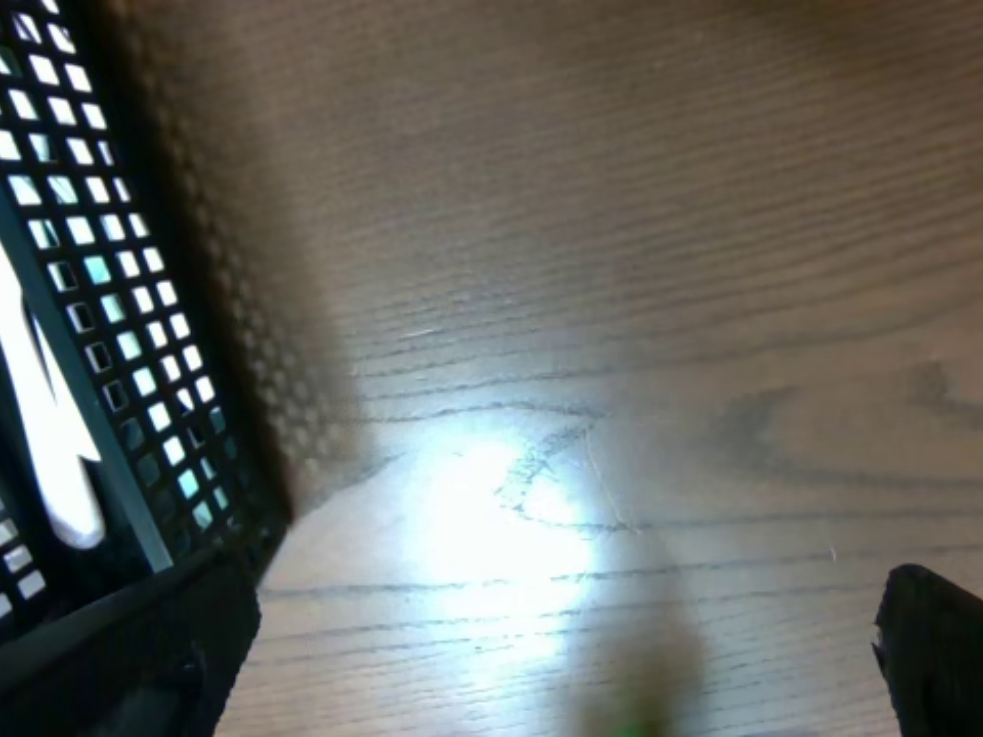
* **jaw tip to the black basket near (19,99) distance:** 209 millimeters
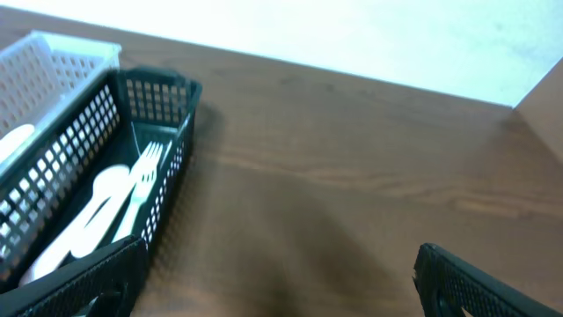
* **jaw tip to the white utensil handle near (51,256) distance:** 280 millimeters
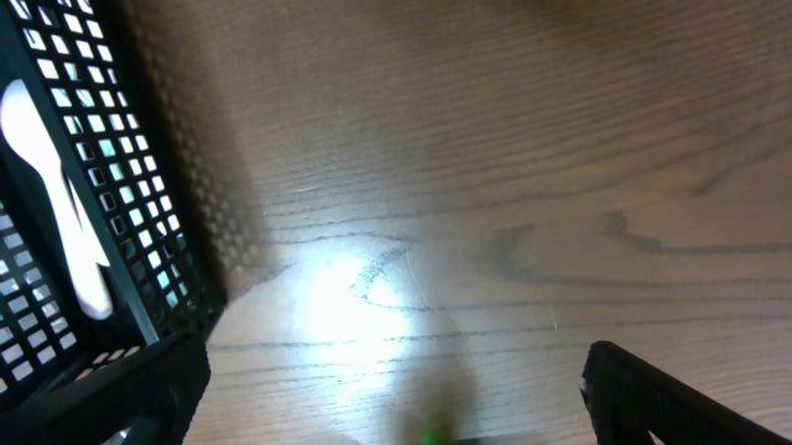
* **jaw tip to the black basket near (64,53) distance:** 208 millimeters
